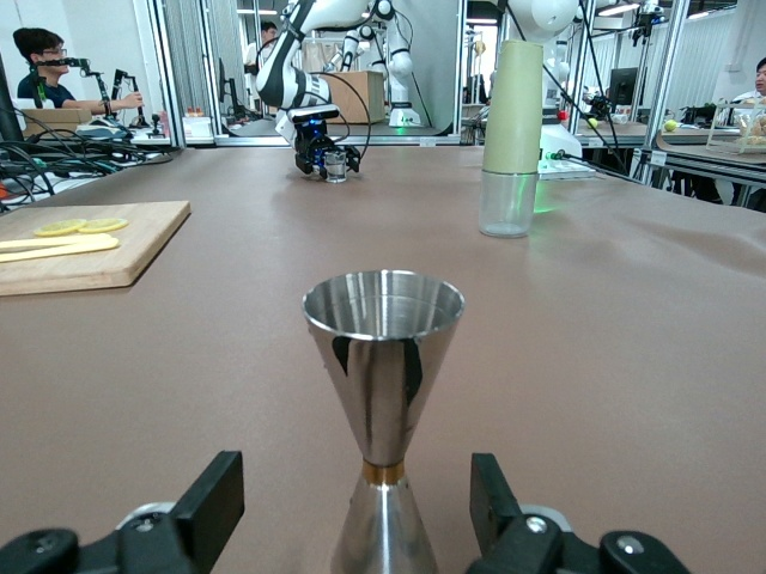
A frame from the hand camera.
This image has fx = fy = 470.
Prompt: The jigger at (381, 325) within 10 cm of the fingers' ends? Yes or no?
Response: Yes

